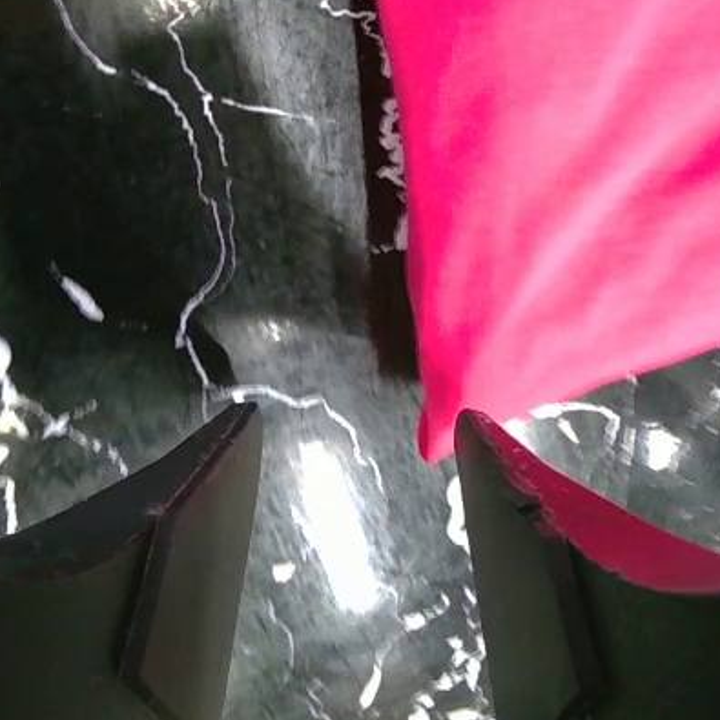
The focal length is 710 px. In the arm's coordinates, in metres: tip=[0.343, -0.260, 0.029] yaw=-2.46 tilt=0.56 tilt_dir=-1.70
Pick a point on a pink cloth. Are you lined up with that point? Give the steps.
Pink cloth: at (675, 93)
Going straight down, the gripper lands at: (325, 380)
Gap right in the image ~ 0.067 m
Gap up in the image ~ 0.064 m
Image right, in the arm's axes = (cos(yaw), sin(yaw)) = (cos(-2.46), sin(-2.46)) = (-0.777, -0.630)
Image up, in the arm's axes = (-sin(yaw), cos(yaw)) = (0.630, -0.777)
Move = gap right * image right + gap up * image up = 0.067 * (-0.777, -0.630) + 0.064 * (0.630, -0.777) = (-0.012, -0.092) m
New position = tip + move = (0.343, -0.260) + (-0.012, -0.092) = (0.331, -0.352) m
Distance to move = sqrt((-0.012)**2 + (-0.092)**2) = 0.093 m
Lined up (within 0.02 m)? 0.093 >= 0.02, so no
